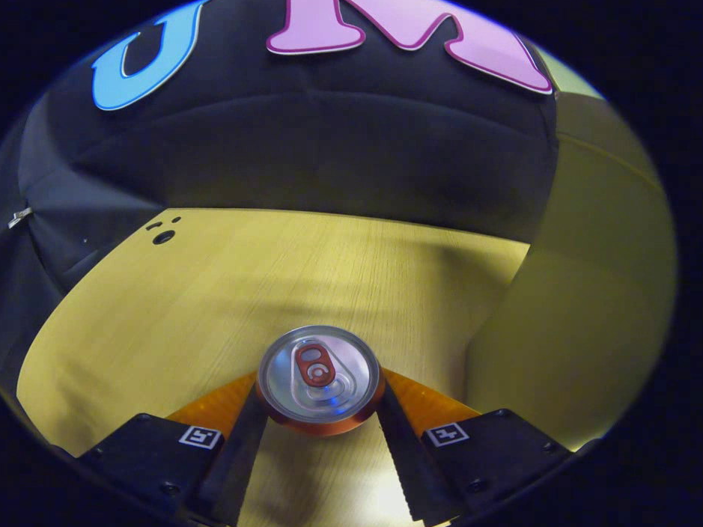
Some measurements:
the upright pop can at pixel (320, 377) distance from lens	93 millimeters
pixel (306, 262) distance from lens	340 millimeters
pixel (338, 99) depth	238 millimeters
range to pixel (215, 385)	183 millimeters
